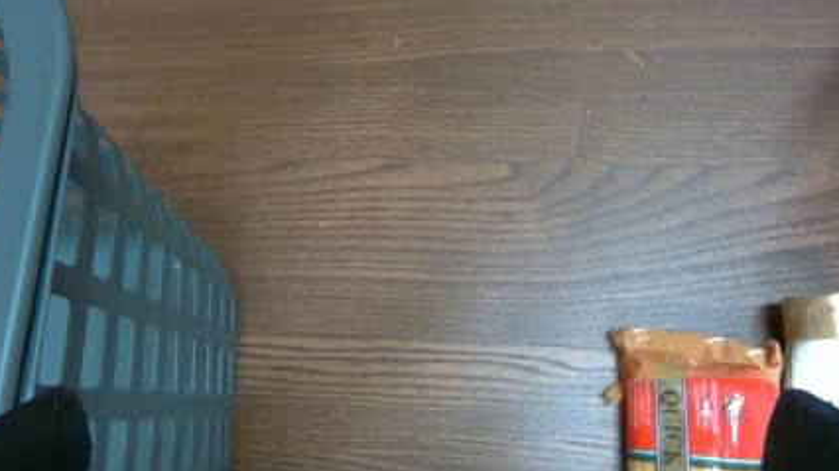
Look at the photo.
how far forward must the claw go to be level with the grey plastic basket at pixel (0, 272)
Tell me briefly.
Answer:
Close to 5.4 centimetres.
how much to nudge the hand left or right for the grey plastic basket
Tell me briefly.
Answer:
About 9.5 centimetres left, I think.
